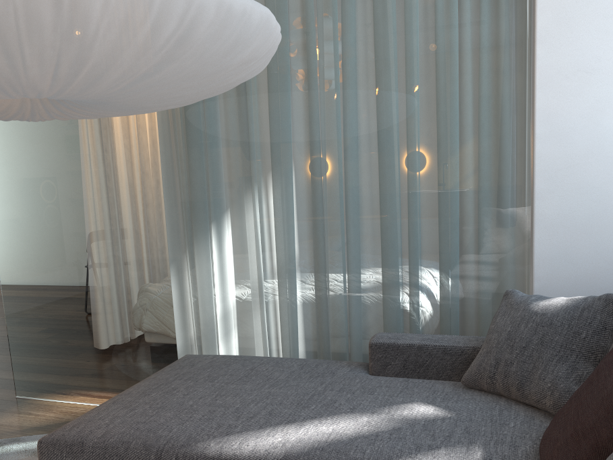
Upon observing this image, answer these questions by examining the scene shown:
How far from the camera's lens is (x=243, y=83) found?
278cm

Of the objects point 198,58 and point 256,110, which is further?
point 256,110

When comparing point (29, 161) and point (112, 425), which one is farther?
point (29, 161)

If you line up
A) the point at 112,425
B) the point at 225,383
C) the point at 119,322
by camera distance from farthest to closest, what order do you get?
the point at 119,322 > the point at 225,383 > the point at 112,425

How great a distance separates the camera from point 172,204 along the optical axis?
298 centimetres

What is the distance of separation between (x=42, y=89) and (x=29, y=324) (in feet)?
7.66

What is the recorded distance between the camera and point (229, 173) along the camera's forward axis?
2.86 meters

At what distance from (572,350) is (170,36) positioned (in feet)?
4.88

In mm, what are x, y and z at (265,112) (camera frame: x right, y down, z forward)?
(-188, -531, 2763)

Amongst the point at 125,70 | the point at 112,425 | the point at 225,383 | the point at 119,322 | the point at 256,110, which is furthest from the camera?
the point at 119,322

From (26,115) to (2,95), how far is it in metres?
0.48

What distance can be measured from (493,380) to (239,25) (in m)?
1.37

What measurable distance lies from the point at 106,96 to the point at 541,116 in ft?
5.41

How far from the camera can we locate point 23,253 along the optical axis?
334 cm

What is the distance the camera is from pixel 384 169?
2609 millimetres

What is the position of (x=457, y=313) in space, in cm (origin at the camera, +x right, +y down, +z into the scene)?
(65, 36, 256)

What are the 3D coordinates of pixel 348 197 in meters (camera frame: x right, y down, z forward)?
(0.19, -0.14, 2.67)

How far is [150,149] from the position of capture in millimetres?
2989

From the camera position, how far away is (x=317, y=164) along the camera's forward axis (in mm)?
2707

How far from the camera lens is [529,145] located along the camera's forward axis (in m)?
2.40

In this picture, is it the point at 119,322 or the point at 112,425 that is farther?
the point at 119,322

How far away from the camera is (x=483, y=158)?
2.47 m

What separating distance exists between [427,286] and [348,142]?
72 centimetres
